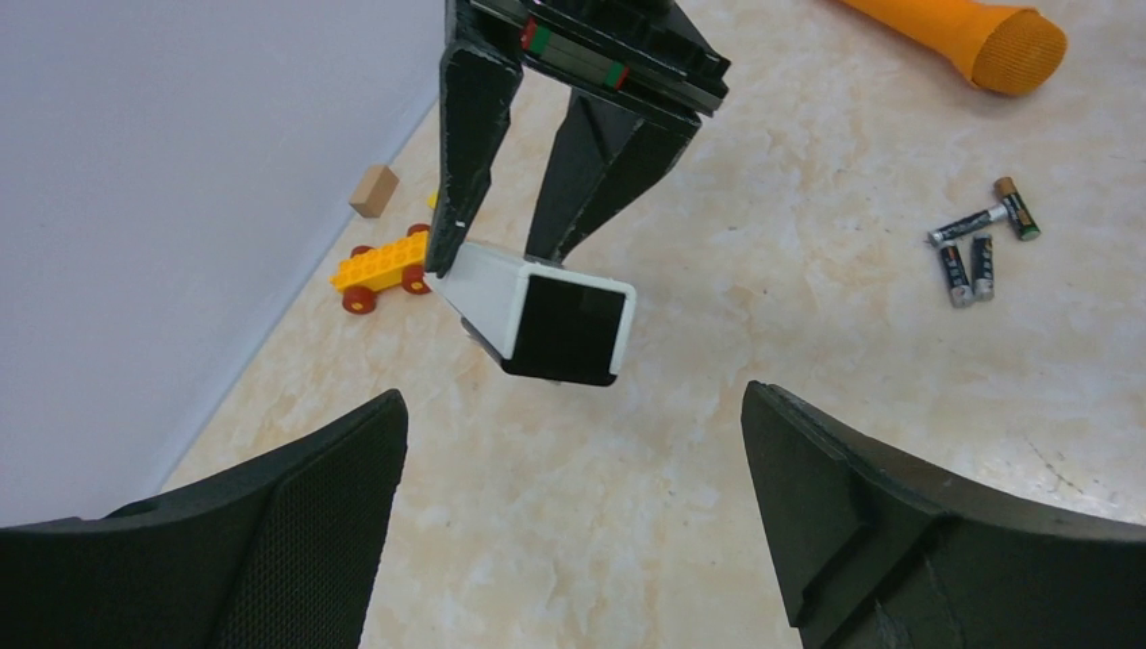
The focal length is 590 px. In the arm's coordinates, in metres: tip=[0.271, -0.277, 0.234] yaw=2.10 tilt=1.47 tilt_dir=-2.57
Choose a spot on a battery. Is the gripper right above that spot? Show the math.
Battery: pixel (980, 244)
Spot straight below the gripper: (582, 400)
Error right in the picture: about 0.162 m
Error up in the picture: about 0.161 m
Picture right, in the arm's axes = (cos(yaw), sin(yaw)) = (cos(2.10), sin(2.10)) = (-0.505, 0.863)
Picture up, in the arm's axes = (-sin(yaw), cos(yaw)) = (-0.863, -0.505)
Move = error right * picture right + error up * picture up = 0.162 * (-0.505, 0.863) + 0.161 * (-0.863, -0.505) = (-0.221, 0.059) m
New position = tip + move = (0.271, -0.277) + (-0.221, 0.059) = (0.050, -0.218) m
Distance to move = sqrt((-0.221)^2 + 0.059^2) = 0.229 m
Lined up (within 0.02 m)? 0.229 >= 0.02, so no
